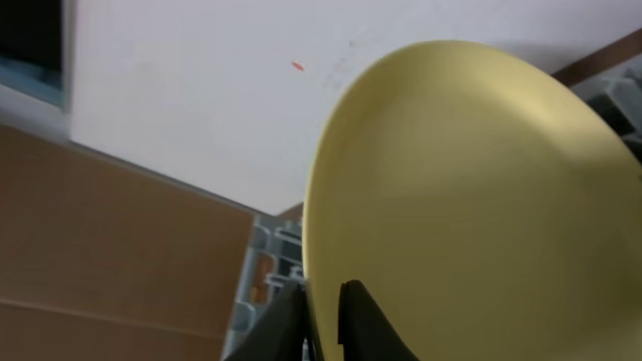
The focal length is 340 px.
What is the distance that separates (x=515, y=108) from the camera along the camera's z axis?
6.35 inches

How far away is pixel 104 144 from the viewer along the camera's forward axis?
482mm

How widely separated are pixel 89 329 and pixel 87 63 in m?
0.328

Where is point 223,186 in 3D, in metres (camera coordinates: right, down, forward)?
(-0.158, 0.010, 0.553)

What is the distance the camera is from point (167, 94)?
37.6 cm

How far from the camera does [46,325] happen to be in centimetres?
40.9

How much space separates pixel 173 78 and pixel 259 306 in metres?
0.267

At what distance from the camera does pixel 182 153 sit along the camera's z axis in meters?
0.477

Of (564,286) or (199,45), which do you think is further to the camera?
(199,45)

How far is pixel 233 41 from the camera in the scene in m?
0.303

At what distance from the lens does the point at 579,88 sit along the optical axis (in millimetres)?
237

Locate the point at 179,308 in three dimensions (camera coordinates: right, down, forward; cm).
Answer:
(-20.8, 18.9, 49.9)

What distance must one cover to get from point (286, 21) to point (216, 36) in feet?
0.225

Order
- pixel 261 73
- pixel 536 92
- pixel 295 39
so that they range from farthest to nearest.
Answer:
1. pixel 261 73
2. pixel 295 39
3. pixel 536 92

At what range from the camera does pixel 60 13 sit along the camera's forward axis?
34.8 centimetres

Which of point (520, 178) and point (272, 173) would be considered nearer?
point (520, 178)

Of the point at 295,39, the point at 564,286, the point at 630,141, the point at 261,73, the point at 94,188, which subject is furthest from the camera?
the point at 94,188

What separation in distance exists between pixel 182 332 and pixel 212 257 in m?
0.114

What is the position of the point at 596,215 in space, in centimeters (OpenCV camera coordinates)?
(12.6, 1.6, 15.6)

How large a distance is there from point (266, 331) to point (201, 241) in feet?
1.696

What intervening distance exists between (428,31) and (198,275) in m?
0.462

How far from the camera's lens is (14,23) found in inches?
14.64

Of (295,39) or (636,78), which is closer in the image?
(636,78)
